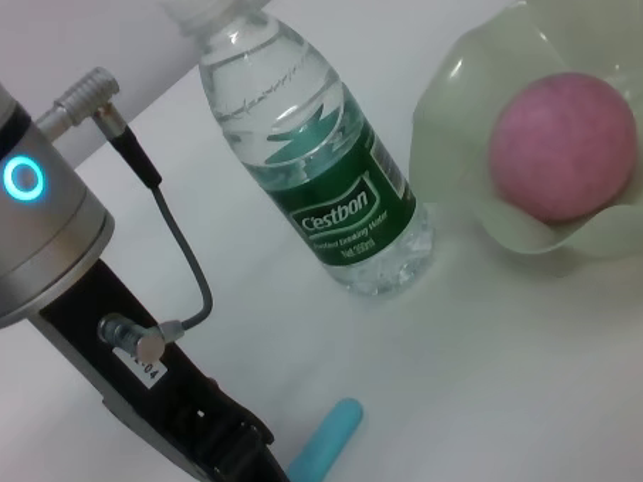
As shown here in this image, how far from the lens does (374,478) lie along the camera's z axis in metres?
0.353

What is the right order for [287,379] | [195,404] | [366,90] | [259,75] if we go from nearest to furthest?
1. [195,404]
2. [259,75]
3. [287,379]
4. [366,90]

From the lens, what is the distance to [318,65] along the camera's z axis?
37.5 cm

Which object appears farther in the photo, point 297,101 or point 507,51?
point 507,51

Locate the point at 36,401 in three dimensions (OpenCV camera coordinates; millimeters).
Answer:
(-174, 99, 537)

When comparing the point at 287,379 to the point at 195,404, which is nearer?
the point at 195,404

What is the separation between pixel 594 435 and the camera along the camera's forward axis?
0.312 meters

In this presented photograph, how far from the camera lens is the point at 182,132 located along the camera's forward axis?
71.6 centimetres

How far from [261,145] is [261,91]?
0.078 feet

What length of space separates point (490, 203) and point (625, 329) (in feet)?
0.242

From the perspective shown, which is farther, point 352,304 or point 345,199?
point 352,304

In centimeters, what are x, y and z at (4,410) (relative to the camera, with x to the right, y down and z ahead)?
(-19.8, 10.6, 55.0)

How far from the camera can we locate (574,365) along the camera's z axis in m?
0.339

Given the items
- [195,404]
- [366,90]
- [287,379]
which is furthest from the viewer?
[366,90]

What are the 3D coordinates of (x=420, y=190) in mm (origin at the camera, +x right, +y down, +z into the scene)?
(44, -23, 382)

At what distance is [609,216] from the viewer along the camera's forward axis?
0.299 meters

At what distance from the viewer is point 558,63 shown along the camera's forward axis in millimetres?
451

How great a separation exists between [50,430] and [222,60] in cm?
26.2

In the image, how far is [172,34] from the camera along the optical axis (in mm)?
815

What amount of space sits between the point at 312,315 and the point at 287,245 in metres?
0.072

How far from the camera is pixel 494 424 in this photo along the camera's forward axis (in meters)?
0.339

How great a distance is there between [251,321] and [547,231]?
181 millimetres

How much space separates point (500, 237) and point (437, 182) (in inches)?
2.49
